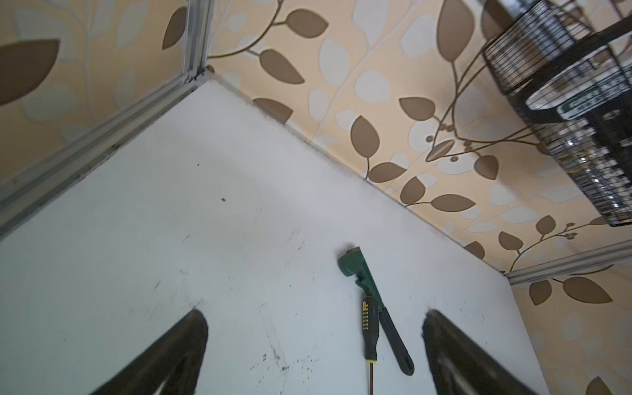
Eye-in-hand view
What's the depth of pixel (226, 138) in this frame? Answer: That's 17.3 inches.
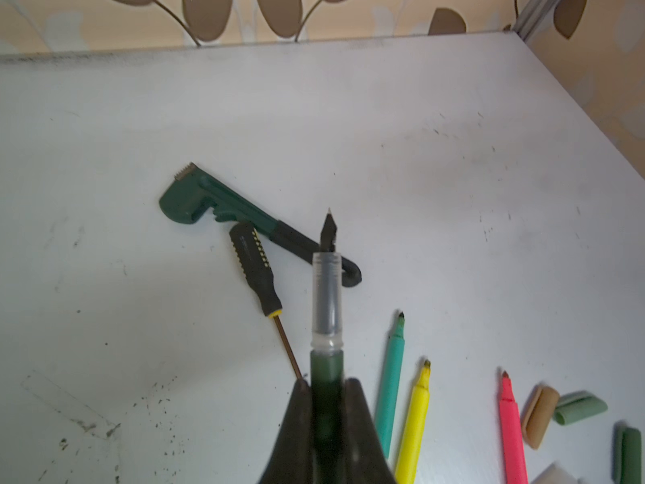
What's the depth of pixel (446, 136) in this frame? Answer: That's 15.8 inches.
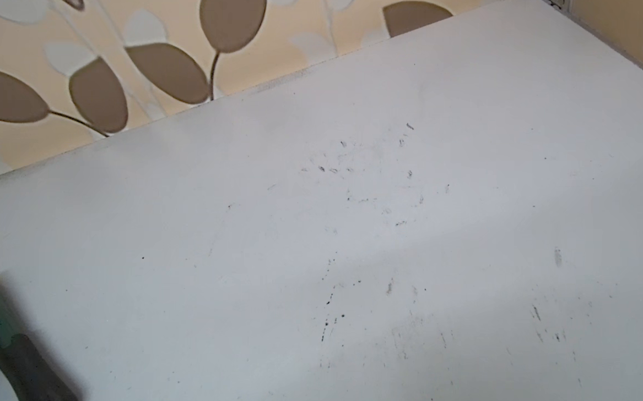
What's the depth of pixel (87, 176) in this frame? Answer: That's 20.5 inches.
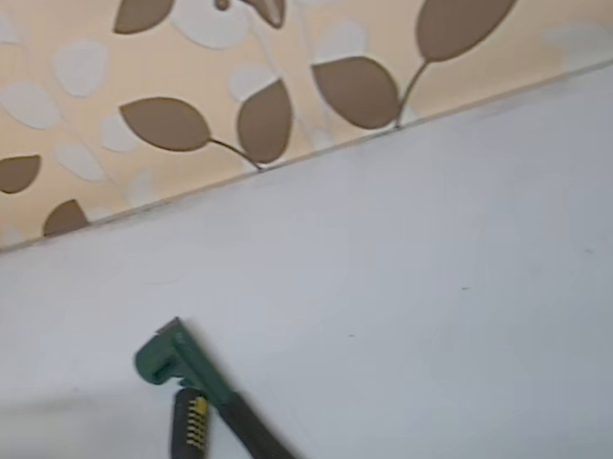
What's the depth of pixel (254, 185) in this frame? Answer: That's 27.1 inches.
